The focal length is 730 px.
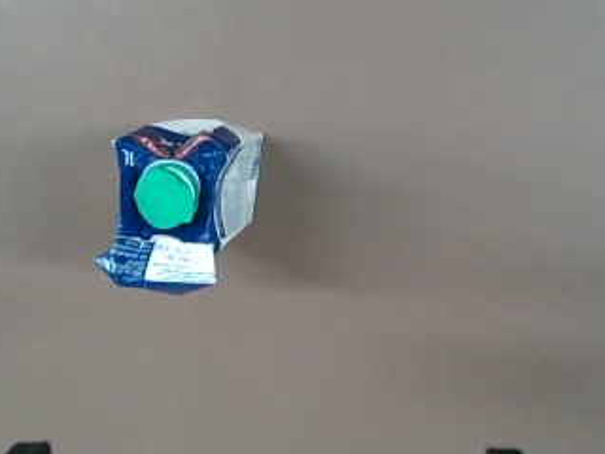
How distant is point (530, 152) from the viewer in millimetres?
556

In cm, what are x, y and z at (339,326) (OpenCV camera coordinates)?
(3.0, 7.9, 58.8)

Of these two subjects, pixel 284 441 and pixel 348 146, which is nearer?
pixel 348 146

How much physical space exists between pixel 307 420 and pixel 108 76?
12.40 inches

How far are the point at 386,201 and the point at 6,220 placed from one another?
0.30 m

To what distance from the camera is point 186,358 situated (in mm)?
596

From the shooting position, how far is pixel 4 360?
600 mm

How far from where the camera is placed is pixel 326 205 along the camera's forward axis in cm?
56.8

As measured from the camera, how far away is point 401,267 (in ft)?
1.89

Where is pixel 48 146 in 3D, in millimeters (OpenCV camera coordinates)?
(-195, -62, 564)

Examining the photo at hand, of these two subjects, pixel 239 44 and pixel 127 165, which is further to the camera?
pixel 239 44

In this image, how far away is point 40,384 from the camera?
60.4 cm

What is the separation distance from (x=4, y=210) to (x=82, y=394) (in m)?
0.16

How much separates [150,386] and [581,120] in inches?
15.76

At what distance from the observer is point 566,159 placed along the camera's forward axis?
55.6 cm

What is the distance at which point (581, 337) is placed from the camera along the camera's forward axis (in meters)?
0.58

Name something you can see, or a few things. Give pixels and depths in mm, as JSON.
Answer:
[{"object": "milk", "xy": [176, 209], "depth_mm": 361}]

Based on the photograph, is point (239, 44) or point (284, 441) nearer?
point (239, 44)
